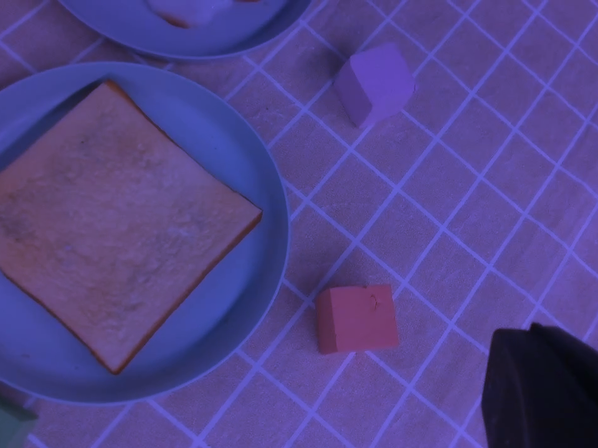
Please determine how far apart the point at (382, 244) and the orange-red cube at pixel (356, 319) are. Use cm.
6.8cm
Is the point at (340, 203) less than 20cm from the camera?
nope
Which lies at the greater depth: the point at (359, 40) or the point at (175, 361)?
the point at (359, 40)
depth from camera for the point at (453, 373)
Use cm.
33.9cm
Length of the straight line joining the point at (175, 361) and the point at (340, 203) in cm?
13.7cm
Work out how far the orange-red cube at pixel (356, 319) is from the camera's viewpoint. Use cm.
30.1cm
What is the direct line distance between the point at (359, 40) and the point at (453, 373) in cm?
23.0cm
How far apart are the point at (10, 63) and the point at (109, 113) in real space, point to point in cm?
7.2cm
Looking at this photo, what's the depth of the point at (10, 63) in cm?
33.4cm
